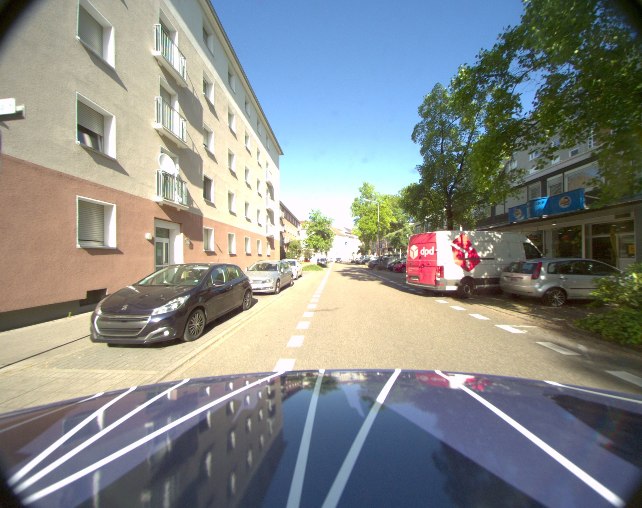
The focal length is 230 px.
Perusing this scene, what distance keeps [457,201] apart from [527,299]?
9517mm

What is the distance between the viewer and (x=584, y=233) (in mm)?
12861

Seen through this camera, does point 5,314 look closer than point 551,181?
Yes

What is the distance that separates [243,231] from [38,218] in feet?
39.5

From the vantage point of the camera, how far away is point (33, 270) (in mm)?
5228

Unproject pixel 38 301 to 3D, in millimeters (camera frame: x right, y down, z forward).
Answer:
(-6670, 1043, 5301)

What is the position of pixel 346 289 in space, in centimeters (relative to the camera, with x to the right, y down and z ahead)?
(126, 173, 1179)

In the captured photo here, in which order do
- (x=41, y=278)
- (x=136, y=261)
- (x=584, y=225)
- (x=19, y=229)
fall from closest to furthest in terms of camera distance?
(x=19, y=229) < (x=41, y=278) < (x=136, y=261) < (x=584, y=225)

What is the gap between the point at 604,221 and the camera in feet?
38.9

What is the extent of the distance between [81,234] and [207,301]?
16.7 feet

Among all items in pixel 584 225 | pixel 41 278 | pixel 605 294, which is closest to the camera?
pixel 605 294

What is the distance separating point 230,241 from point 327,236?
16341mm

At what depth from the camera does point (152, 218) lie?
8655mm

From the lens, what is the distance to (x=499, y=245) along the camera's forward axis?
8.88 metres

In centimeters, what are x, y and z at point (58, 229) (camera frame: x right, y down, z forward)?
(-667, -68, 569)

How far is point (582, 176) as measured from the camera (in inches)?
524

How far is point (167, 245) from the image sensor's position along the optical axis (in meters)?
9.97

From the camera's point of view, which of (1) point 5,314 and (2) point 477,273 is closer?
(1) point 5,314

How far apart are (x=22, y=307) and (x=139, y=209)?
4150 millimetres

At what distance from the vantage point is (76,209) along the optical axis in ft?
20.7

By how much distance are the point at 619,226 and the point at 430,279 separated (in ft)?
39.8

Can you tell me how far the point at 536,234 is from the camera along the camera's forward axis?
15.1 m

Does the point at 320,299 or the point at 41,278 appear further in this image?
the point at 320,299
